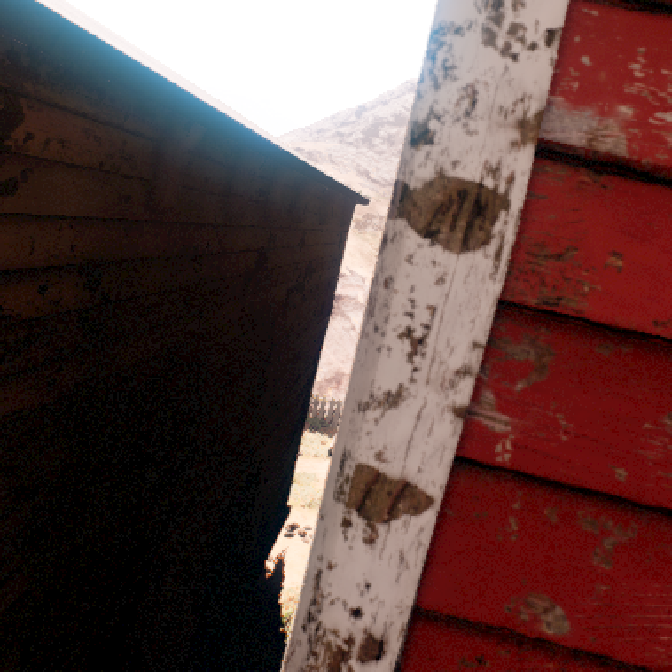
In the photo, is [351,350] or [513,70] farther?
[351,350]

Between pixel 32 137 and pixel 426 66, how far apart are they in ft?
6.26

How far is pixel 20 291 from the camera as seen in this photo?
2.33m

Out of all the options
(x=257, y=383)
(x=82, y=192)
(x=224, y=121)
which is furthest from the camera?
(x=257, y=383)

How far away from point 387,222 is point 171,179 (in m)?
2.56

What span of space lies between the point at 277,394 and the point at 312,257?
1892mm

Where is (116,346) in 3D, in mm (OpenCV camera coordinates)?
(-1152, 24, 3221)

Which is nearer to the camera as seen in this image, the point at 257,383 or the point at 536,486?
the point at 536,486

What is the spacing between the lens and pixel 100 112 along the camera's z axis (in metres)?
2.40

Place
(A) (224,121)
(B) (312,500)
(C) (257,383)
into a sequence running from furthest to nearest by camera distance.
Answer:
(B) (312,500), (C) (257,383), (A) (224,121)

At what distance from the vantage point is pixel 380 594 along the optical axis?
80 centimetres

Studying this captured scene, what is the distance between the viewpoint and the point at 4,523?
2749 millimetres

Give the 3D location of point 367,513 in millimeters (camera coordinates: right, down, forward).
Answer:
(47, 223, 787)

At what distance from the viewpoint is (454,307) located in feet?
2.36

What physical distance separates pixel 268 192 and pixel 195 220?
1501 mm

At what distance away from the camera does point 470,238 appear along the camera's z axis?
27.6 inches

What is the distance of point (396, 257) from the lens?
0.73 metres

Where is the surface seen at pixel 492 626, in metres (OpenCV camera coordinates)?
(0.21, 0.38, 0.81)

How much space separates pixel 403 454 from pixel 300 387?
29.5 ft

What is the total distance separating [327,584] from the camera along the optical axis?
2.67 feet

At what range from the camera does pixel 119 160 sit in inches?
105

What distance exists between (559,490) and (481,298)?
0.29m
